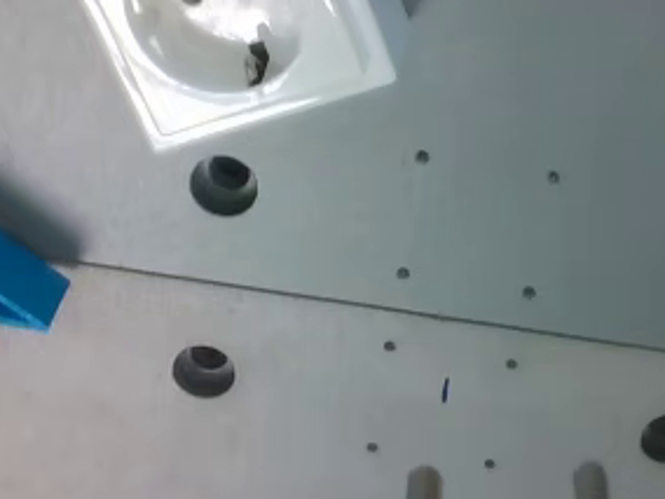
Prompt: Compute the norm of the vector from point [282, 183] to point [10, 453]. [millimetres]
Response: 124 millimetres

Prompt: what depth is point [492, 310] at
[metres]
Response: 0.401 metres

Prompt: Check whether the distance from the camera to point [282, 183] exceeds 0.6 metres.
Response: no

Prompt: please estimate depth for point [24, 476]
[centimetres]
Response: 44.1 centimetres

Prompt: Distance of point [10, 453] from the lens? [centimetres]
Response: 43.7 centimetres

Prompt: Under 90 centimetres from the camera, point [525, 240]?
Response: yes

